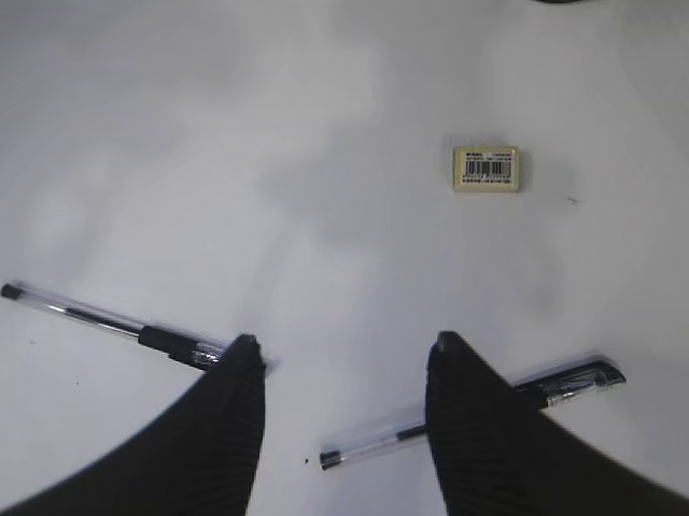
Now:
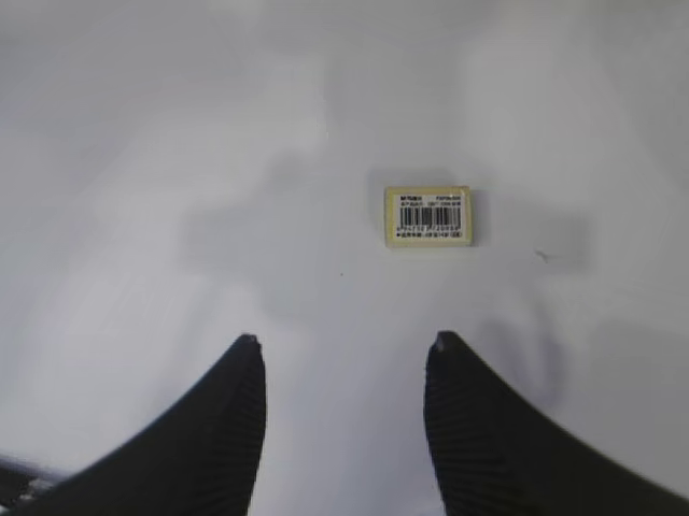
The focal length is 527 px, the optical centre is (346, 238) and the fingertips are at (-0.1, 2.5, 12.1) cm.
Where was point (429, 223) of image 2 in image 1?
[487, 172]
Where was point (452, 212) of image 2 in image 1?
[505, 165]
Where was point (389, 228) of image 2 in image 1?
[456, 175]
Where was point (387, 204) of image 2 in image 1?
[455, 159]
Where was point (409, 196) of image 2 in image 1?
[473, 152]
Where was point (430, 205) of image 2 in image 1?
[488, 160]
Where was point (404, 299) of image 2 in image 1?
[464, 229]
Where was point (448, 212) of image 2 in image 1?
[501, 165]
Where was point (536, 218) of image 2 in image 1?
[569, 172]
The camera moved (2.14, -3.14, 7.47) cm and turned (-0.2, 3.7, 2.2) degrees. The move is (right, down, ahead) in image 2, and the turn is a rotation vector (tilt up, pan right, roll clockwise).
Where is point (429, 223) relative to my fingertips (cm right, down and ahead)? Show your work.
Same point in image 1: (487, 172)
Lens distortion: small
Without the rotation = (487, 172) rotated by (0.2, -3.7, -2.2) degrees = (449, 166)
Shift in y = 166 - 223 = -57 px
Pixels from centre = 166 - 238 = -72 px
Depth = (focal length · move down - pixels from centre · move ahead) / shift = (527 · (-3.14) - (-72) · 7.47) / (-57) = (-1654.78 - (-537.84)) / (-57) = -1116.94 / (-57) = 19.6 cm
Right of the camera = (x - centre x) · depth / focal length = (429 - 346) · 19.6 / 527 = 3.1 cm
Down from the camera = (y - centre y) · depth / focal length = (223 - 238) · 19.6 / 527 = -0.6 cm
From the fingertips = (right, down, depth) - fingertips = (3.1, -0.6, 19.6) - (-0.1, 2.5, 12.1) = (3.2, -3.1, 7.5) cm
Would the fingertips close on that exact spot? no
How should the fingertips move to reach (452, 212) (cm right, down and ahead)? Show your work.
Same point in image 1: (505, 165)
Lens distortion: small
Without the rotation = (505, 165) rotated by (0.2, -3.7, -2.2) degrees = (466, 159)
Shift in y = 159 - 212 = -53 px
Pixels from centre = 159 - 238 = -79 px
Depth = (focal length · move down - pixels from centre · move ahead) / shift = (527 · (-3.14) - (-79) · 7.47) / (-53) = (-1654.78 - (-590.13)) / (-53) = -1064.65 / (-53) = 20.1 cm
Right of the camera = (x - centre x) · depth / focal length = (452 - 346) · 20.1 / 527 = 4.0 cm
Down from the camera = (y - centre y) · depth / focal length = (212 - 238) · 20.1 / 527 = -1.0 cm
From the fingertips = (right, down, depth) - fingertips = (4.0, -1.0, 20.1) - (-0.1, 2.5, 12.1) = (4.1, -3.5, 8.0) cm
Would the fingertips close on that exact spot? no
